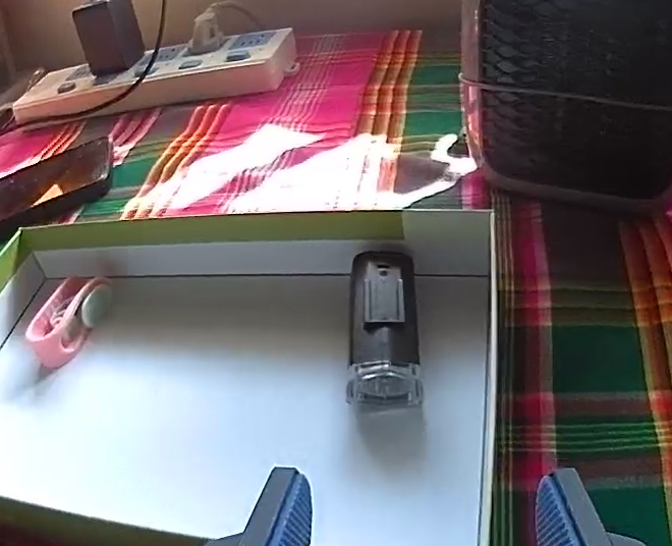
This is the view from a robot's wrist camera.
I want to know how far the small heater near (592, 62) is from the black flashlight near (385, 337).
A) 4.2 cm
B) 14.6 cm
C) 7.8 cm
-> B
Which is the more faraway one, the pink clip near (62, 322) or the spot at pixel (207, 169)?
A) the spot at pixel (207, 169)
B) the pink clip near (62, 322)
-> A
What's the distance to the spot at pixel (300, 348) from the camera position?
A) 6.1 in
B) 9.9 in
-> B
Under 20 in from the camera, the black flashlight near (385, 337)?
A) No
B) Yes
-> B
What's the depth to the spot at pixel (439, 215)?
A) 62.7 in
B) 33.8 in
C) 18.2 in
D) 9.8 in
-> D
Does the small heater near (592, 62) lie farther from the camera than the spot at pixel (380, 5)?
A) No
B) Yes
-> A
